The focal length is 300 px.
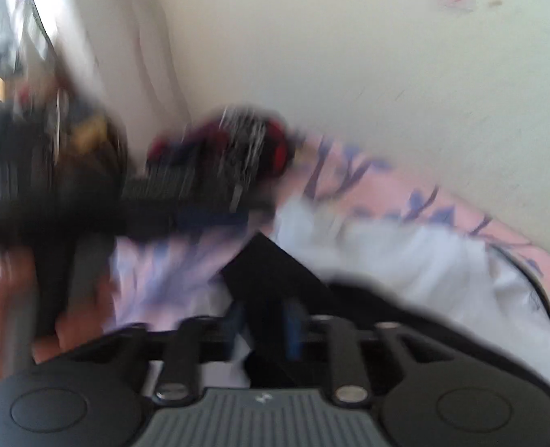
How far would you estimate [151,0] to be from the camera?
17.71 inches

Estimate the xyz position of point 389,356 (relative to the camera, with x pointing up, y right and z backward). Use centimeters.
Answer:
(-3.5, 3.1, -7.1)

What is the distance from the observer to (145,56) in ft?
1.704

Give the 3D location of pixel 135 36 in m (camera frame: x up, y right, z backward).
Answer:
(0.386, -0.277, -0.480)

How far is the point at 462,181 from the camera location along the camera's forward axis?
0.978 ft

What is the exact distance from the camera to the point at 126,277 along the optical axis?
0.292 metres

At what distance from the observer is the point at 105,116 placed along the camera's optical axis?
0.564m

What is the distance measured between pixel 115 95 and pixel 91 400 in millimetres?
635

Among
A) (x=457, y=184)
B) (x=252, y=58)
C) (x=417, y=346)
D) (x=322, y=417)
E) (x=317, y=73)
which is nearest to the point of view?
(x=322, y=417)

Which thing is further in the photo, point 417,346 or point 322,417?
point 417,346

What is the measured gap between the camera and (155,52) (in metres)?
0.529

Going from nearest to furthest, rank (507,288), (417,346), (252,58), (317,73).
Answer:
(417,346)
(507,288)
(317,73)
(252,58)

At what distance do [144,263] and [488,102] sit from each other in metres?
0.396

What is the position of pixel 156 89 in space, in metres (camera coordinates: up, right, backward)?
(0.294, -0.255, -0.577)

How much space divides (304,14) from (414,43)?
148 millimetres

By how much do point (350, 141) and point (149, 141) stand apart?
0.452 meters

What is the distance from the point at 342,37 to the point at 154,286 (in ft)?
1.140

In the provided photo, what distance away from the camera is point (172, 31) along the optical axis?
1.688 ft

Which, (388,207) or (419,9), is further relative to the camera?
(388,207)

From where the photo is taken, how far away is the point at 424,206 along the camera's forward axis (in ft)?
0.993

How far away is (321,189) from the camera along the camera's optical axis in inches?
14.04

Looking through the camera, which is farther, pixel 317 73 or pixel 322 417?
pixel 317 73

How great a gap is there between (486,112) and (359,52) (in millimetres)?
159
